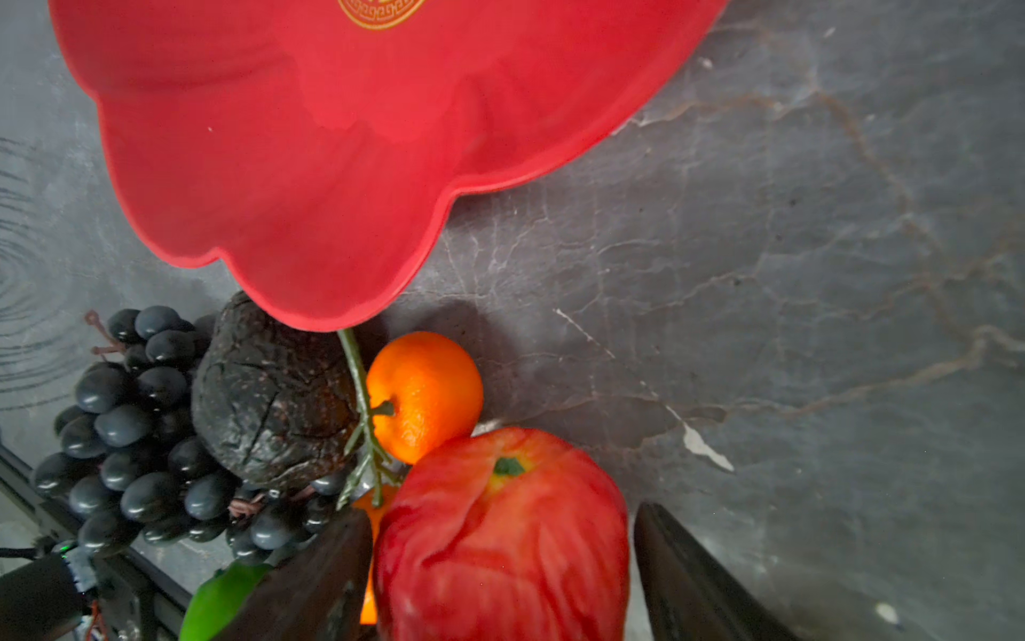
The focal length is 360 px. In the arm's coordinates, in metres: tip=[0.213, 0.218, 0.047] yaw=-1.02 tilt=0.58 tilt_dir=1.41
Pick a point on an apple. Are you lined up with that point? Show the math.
Apple: at (500, 554)
Spot straight below the gripper: (496, 523)
Gap right in the picture ≈ 0.011 m
Gap up in the picture ≈ 0.008 m (measured parallel to the ground, though from here the point appears below the landing spot)
Picture right, in the arm's axes = (cos(yaw), sin(yaw)) = (cos(-1.02), sin(-1.02)) = (0.523, -0.852)
Picture up, in the arm's axes = (-sin(yaw), cos(yaw)) = (0.852, 0.523)
Move = gap right * picture right + gap up * picture up = 0.011 * (0.523, -0.852) + 0.008 * (0.852, 0.523) = (0.013, -0.005) m
Target = tip + move = (0.213, 0.218) + (0.013, -0.005) = (0.226, 0.213) m
Length of the move = sqrt(0.013^2 + (-0.005)^2) = 0.014 m
Lined up (within 0.02 m)? 0.014 < 0.02, so yes
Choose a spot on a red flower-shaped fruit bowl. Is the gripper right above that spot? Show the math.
Red flower-shaped fruit bowl: at (278, 166)
Spot straight below the gripper: (496, 523)
Gap right in the picture ≈ -0.108 m
Gap up in the picture ≈ 0.103 m
Picture right, in the arm's axes = (cos(yaw), sin(yaw)) = (cos(-1.02), sin(-1.02)) = (0.523, -0.852)
Picture up, in the arm's axes = (-sin(yaw), cos(yaw)) = (0.852, 0.523)
Move = gap right * picture right + gap up * picture up = -0.108 * (0.523, -0.852) + 0.103 * (0.852, 0.523) = (0.031, 0.146) m
Target = tip + move = (0.213, 0.218) + (0.031, 0.146) = (0.244, 0.364) m
Length of the move = sqrt(0.031^2 + 0.146^2) = 0.149 m
Lined up (within 0.02 m)? 0.149 >= 0.02, so no
